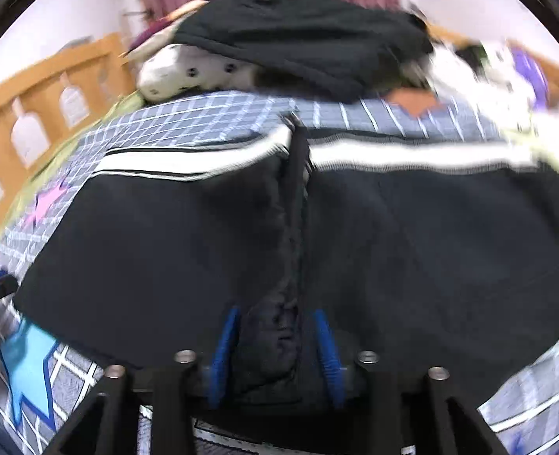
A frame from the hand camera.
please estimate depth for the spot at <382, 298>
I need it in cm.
about 12.5 centimetres
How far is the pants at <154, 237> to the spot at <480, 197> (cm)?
about 28.1 centimetres
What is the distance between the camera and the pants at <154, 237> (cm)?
about 17.3 centimetres
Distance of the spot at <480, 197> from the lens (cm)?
about 16.0 centimetres
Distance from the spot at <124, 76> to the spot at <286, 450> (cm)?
about 134.1 centimetres
